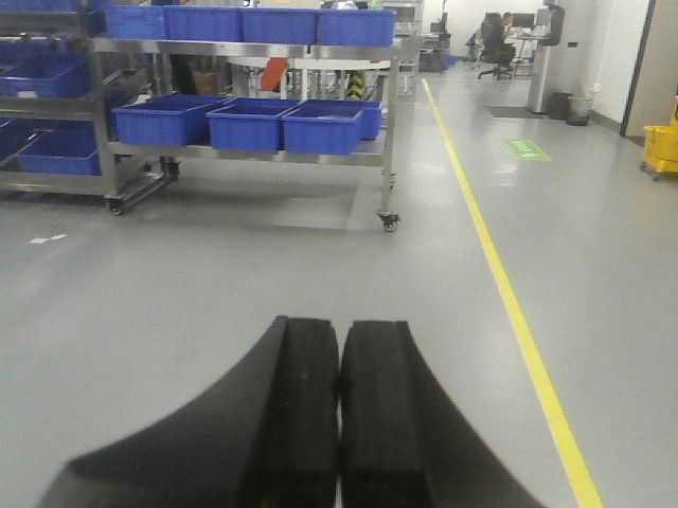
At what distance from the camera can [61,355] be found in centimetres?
167.0

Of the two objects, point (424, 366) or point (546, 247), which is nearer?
point (424, 366)

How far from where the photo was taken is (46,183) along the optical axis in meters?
2.886

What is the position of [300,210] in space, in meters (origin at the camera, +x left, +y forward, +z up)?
(0.153, 2.925, 0.109)

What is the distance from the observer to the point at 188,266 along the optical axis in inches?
88.97

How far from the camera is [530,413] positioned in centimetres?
146.1

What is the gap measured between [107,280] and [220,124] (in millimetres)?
845

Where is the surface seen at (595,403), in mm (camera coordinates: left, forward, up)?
(-768, 1510, -500)

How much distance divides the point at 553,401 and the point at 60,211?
98.26 inches

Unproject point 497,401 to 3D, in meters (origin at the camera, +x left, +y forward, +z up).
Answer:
(-0.483, 1.498, -0.491)

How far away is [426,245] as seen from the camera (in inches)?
97.58

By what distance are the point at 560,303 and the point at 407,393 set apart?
2.130 metres

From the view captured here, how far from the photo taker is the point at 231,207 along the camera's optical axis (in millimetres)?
2944

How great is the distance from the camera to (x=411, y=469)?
0.236ft

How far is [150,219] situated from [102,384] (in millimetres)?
1256

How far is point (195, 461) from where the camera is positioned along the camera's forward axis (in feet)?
0.214

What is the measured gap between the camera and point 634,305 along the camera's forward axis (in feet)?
6.605

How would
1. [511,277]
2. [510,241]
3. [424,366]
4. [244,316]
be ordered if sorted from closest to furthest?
1. [424,366]
2. [244,316]
3. [511,277]
4. [510,241]

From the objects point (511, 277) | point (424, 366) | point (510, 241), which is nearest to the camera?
point (424, 366)

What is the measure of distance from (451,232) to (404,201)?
492 millimetres

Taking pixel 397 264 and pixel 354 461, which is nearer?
pixel 354 461

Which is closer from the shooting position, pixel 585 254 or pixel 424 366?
pixel 424 366

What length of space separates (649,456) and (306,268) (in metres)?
1.373
